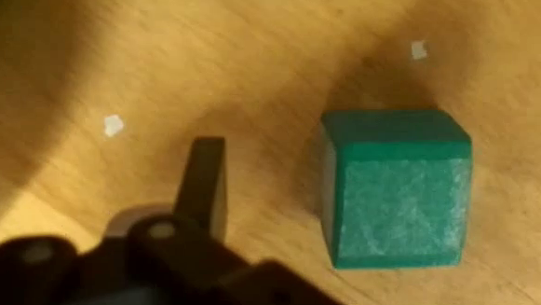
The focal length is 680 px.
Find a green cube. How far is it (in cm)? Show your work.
Location: (398, 150)
Edges: (396, 110), (396, 267)
Span in pixels = 267 - 110 = 157 px
Physical span ~ 3.9 cm
Depth = focal length * physical span / span in pixels = 680 * 3.9 / 157 = 16.9 cm
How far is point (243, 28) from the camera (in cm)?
17.1
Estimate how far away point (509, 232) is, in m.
0.197
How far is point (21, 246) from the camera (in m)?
0.105
